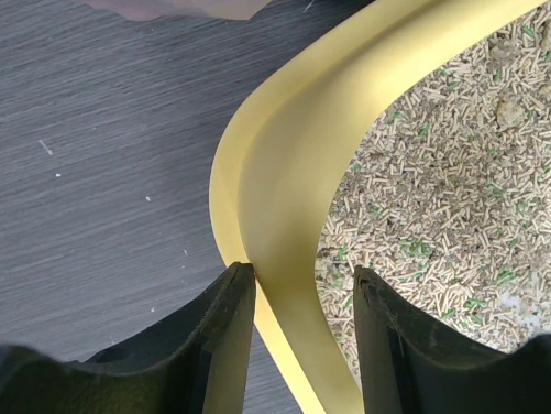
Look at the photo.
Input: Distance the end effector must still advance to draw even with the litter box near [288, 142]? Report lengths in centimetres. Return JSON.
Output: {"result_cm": 1.2}
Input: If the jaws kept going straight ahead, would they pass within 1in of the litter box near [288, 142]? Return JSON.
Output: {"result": false}
